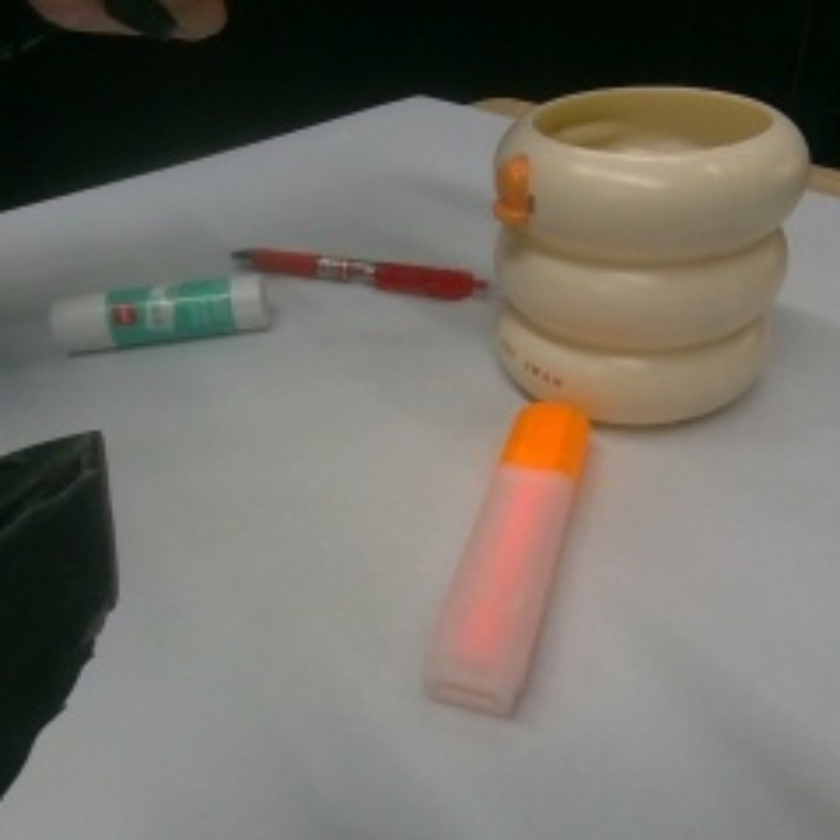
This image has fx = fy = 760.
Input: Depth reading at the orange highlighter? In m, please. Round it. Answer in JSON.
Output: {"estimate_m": 0.19}
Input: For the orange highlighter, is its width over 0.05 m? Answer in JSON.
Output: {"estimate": false}
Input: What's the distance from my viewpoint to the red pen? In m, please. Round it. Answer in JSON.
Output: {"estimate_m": 0.37}
